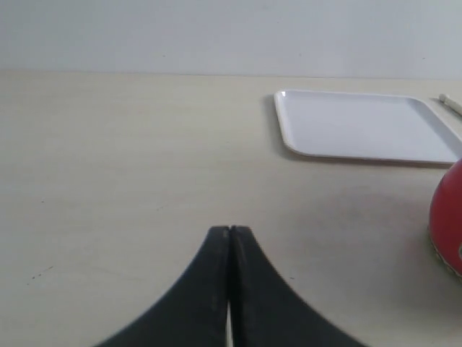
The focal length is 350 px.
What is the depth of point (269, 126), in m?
0.53
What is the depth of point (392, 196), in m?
0.42
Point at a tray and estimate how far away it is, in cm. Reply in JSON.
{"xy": [393, 128], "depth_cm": 54.7}
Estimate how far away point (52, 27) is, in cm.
59.1
